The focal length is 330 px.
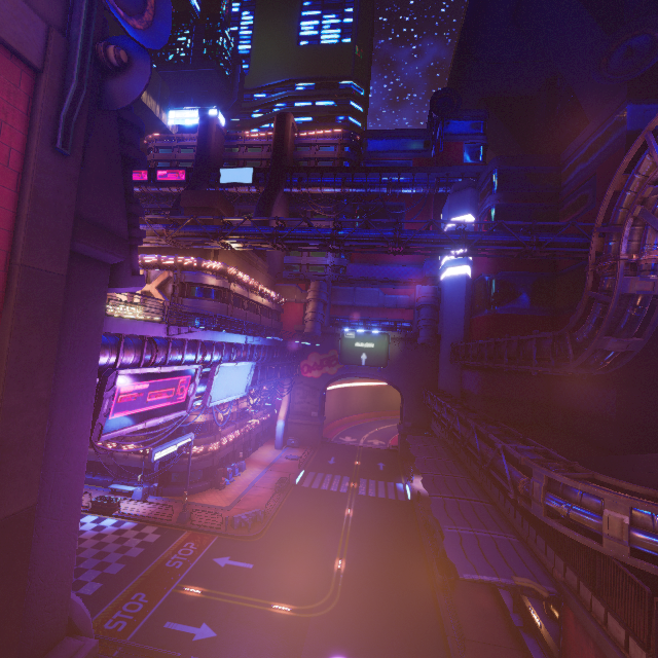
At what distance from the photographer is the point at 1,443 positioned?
7.94m

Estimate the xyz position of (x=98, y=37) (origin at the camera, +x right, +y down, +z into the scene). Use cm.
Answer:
(-731, -923, 1041)

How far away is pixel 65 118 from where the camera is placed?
8.88 meters

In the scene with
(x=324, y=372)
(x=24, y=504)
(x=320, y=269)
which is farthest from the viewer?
(x=320, y=269)

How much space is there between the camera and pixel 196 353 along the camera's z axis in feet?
69.1

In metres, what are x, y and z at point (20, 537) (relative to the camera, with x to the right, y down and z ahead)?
(-7.99, 5.38, 8.51)

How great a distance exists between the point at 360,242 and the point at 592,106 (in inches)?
1968

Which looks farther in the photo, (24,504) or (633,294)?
(633,294)

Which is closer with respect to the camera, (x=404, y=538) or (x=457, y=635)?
(x=457, y=635)

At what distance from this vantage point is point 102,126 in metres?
11.8

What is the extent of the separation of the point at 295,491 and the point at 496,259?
35.8m

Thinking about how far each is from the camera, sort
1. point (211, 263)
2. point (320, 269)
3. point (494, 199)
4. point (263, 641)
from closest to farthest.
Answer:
point (263, 641)
point (211, 263)
point (494, 199)
point (320, 269)

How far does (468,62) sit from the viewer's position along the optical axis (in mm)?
64062

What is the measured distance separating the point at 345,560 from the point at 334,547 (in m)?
1.73

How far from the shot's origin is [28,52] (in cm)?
804

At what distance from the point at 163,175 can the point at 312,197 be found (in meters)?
28.4

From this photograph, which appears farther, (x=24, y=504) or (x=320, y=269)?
(x=320, y=269)

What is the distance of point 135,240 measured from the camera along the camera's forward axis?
46.4 feet

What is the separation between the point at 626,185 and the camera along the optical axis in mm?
15086

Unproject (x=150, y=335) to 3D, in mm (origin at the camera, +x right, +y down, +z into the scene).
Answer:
(-8836, 331, 16297)

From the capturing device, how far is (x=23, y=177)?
8258 millimetres

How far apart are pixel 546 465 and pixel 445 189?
168 ft

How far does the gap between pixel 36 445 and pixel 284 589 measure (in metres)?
18.6
